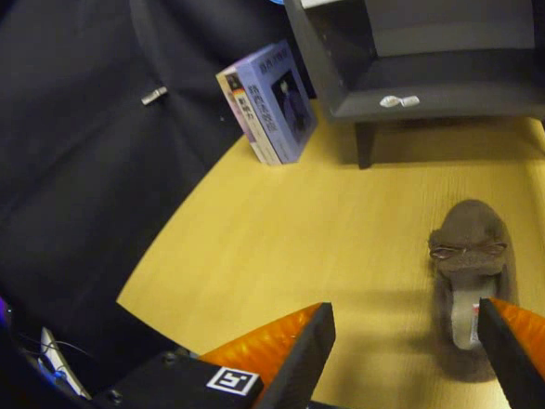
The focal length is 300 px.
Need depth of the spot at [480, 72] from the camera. The camera is 0.370 m from the spot at [480, 72].
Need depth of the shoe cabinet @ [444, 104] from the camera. The camera is 0.346 m from the shoe cabinet @ [444, 104].
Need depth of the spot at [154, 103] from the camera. The camera is 0.973 m from the spot at [154, 103].
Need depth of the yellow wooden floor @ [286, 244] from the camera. The camera is 0.489 m from the yellow wooden floor @ [286, 244].
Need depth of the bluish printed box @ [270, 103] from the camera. The camera is 0.557 m from the bluish printed box @ [270, 103].
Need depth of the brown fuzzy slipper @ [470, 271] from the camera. The camera is 0.261 m from the brown fuzzy slipper @ [470, 271].
